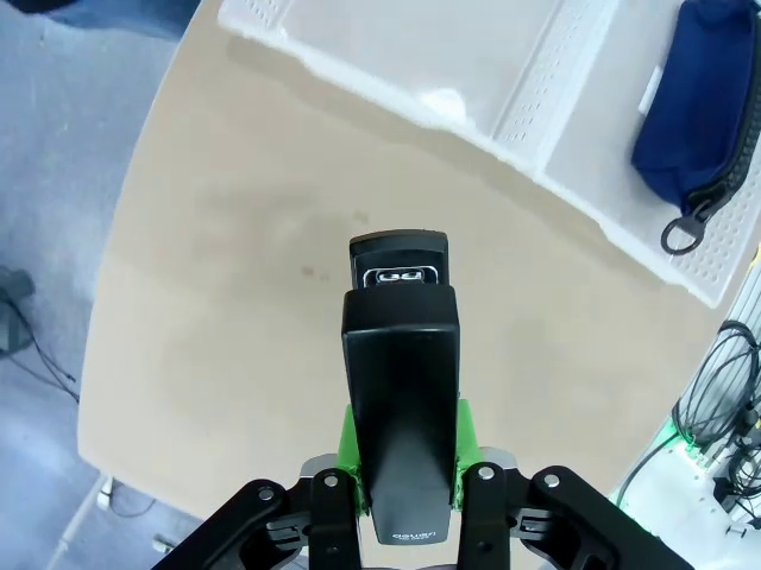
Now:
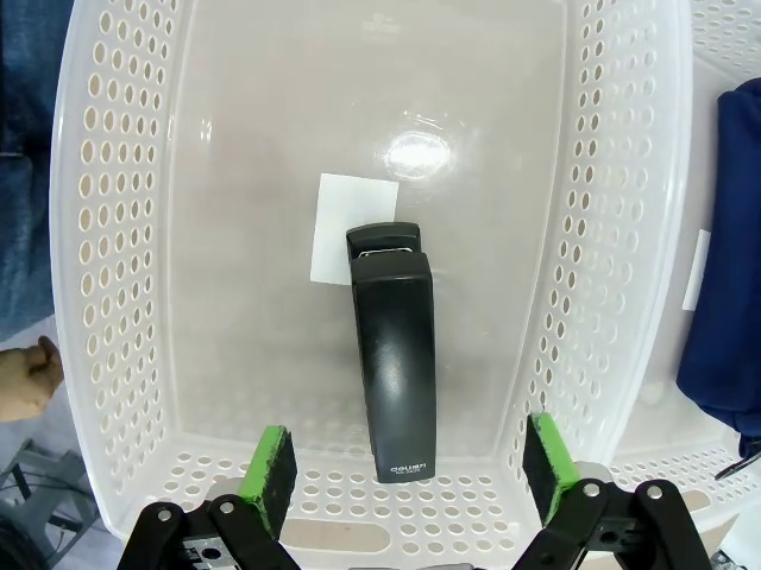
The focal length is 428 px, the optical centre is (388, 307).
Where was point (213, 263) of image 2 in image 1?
out of view
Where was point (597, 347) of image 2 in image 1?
[576, 32]
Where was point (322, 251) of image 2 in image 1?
out of view
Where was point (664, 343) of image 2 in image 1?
[623, 125]
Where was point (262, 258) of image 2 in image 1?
out of view
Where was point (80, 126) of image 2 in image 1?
out of view
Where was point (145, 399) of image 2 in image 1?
out of view
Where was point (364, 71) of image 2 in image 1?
out of view
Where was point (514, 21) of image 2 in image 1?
out of view
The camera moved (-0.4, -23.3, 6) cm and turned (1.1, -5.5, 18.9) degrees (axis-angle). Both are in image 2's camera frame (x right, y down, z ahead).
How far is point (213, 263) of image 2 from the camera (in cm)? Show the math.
In image 1: out of view, so can't triangulate
Depth ≈ 19.2 cm
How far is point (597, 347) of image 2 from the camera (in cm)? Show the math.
In image 1: (576, 32)
Lens distortion: too large to triangulate
Depth ≈ 16.2 cm
